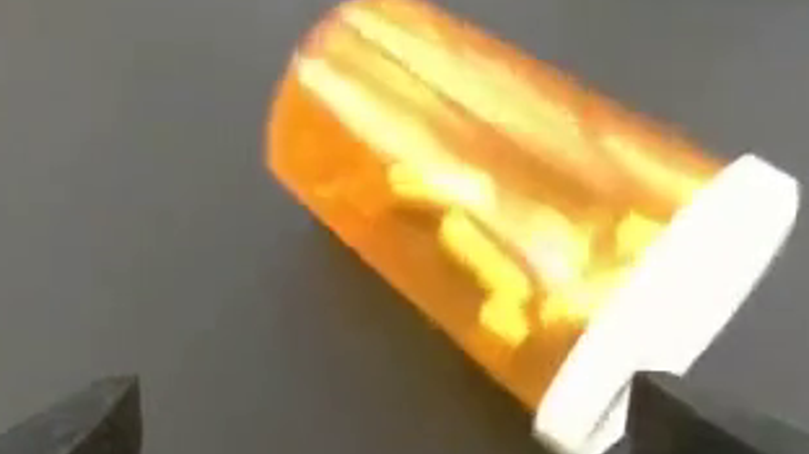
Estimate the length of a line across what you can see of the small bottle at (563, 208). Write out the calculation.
Real size ≈ 7.9 cm
Edge pixels: (348, 1), (707, 347)
Size in the image = √((707 − 348)² + (347 − 1)²) = 499 px
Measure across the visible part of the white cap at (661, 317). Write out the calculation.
Real size ≈ 5.0 cm
Edge pixels: (555, 452), (779, 169)
Size in the image = √((779 − 555)² + (452 − 169)²) = 361 px
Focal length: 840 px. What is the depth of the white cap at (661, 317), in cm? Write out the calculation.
Depth = focal length × real size ÷ size in the image = 840 × 5.0 ÷ 361 = 11.6 cm
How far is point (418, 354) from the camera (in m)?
0.146
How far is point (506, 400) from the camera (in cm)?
14.0
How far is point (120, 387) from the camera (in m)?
0.099
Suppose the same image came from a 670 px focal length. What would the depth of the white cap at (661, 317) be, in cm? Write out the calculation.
Depth = focal length × real size ÷ size in the image = 670 × 5.0 ÷ 361 = 9.3 cm
